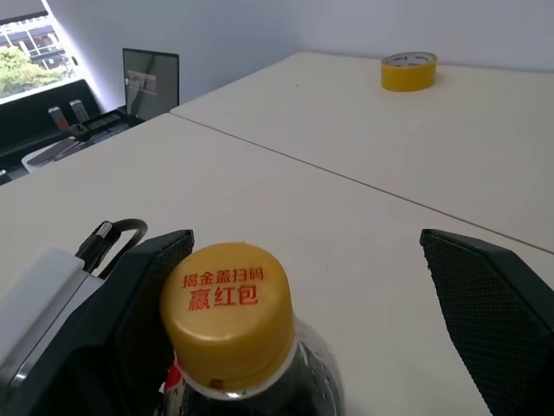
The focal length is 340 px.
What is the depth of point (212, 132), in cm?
55.1
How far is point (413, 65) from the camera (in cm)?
52.4
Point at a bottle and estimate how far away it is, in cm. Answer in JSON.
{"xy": [248, 359], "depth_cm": 6.8}
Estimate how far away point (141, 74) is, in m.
0.942
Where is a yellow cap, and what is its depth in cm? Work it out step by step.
Position in the image: (226, 307)
Edges: (215, 244), (239, 389)
Span in the image = sqrt((239 - 215)**2 + (389 - 244)**2) = 147 px
Real span ~ 3.2 cm
Distance = focal length * real span / span in the image = 340 * 3.2 / 147 = 7.4 cm
